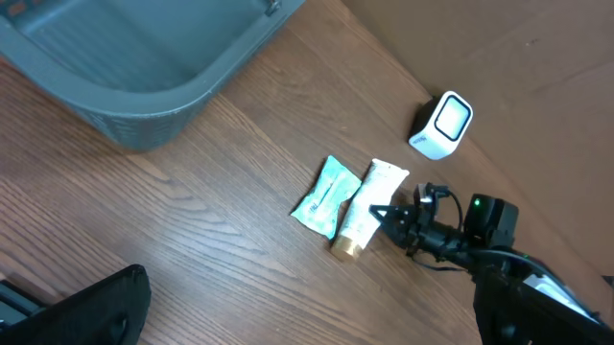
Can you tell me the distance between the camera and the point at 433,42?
0.663 metres

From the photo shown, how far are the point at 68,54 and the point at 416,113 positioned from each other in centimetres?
65.5

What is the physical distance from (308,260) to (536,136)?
586mm

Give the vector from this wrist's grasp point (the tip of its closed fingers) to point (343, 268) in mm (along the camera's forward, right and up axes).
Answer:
(460, 64, -136)

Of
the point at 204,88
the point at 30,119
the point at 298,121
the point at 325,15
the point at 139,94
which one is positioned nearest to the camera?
the point at 139,94

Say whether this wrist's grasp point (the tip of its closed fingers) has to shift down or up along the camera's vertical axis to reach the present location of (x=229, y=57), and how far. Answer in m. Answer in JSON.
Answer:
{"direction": "up", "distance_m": 0.157}

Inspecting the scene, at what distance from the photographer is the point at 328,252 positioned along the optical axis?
0.548m

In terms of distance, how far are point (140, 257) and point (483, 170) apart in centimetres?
76.7

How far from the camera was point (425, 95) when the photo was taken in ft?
2.444

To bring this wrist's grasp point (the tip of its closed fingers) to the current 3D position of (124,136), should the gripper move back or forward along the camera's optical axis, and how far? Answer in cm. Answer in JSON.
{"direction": "forward", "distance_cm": 27.8}

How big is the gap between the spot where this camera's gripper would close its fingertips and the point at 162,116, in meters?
0.254

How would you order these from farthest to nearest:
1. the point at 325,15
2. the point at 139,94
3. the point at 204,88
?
the point at 325,15
the point at 204,88
the point at 139,94

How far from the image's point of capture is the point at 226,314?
0.458 m

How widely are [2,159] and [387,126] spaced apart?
0.625 metres

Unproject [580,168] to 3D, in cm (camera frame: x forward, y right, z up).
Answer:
(69.4, 61.3, 1.2)

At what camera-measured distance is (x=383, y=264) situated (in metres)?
0.594

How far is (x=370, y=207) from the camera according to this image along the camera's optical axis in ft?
1.849

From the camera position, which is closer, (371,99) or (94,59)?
(94,59)

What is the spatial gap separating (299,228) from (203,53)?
1.111ft

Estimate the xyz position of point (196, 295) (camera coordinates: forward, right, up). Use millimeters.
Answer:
(445, -162, -175)

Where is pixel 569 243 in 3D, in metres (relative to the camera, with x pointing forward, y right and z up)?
(0.875, 0.740, -0.200)

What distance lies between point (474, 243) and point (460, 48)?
40.1 cm

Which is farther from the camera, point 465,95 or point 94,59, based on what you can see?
point 465,95

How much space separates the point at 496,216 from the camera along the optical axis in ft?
1.606

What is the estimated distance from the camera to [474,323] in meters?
0.083

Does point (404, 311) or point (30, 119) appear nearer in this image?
point (30, 119)

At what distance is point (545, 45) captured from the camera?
0.556m
